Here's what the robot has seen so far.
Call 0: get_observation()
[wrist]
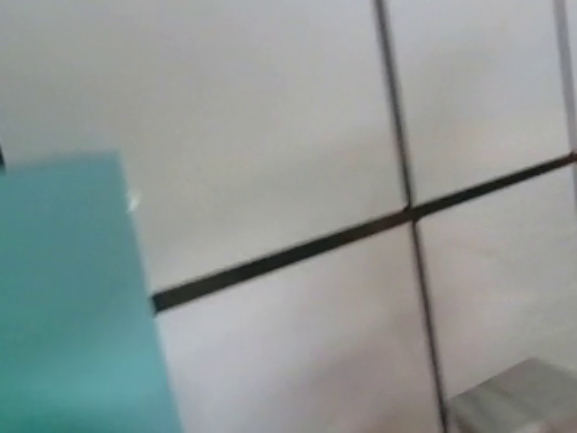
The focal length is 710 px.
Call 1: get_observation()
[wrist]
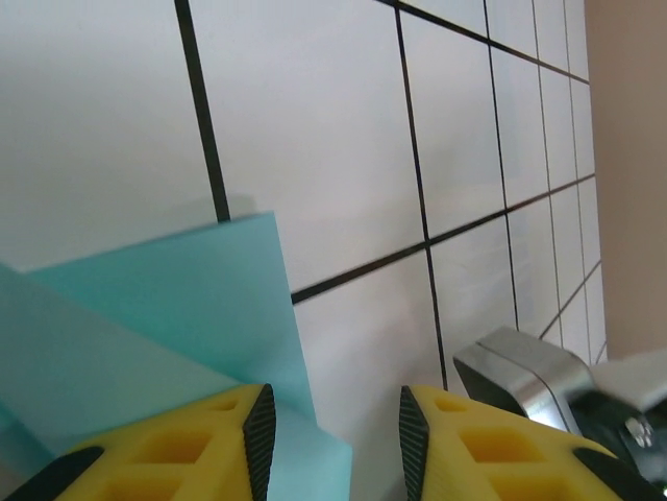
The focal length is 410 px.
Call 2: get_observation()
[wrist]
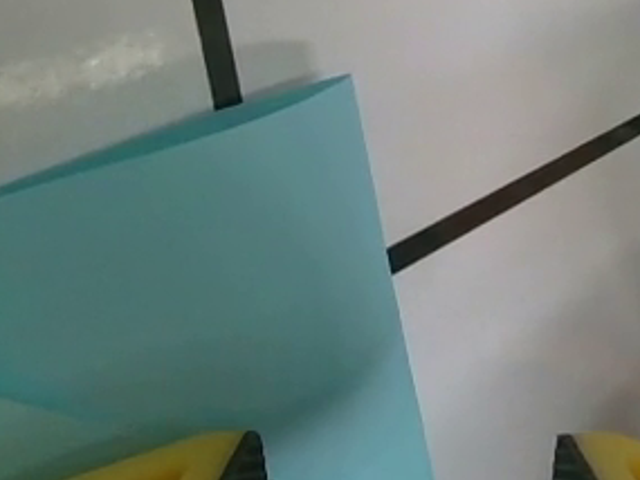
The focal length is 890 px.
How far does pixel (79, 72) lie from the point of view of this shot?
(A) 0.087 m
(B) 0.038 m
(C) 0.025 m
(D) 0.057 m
A
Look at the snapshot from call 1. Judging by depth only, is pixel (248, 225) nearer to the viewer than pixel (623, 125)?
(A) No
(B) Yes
B
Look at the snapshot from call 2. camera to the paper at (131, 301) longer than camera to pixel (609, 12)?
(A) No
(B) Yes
A
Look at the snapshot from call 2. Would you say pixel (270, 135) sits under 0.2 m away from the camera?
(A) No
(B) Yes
B
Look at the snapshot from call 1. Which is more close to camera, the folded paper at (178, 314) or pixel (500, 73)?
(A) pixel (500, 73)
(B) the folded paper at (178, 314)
B
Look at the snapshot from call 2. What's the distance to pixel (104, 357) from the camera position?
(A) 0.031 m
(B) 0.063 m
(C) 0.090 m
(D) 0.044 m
C
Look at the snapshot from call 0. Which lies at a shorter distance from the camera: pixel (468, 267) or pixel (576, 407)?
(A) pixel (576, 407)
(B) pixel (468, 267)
A
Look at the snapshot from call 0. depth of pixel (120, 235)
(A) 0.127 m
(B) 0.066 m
A
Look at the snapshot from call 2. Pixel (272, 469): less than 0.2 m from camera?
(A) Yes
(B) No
A
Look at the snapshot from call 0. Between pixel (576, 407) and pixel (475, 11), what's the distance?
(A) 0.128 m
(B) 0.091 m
A
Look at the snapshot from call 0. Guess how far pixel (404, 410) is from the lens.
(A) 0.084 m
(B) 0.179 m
B
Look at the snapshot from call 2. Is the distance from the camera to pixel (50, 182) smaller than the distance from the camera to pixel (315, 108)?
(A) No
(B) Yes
B
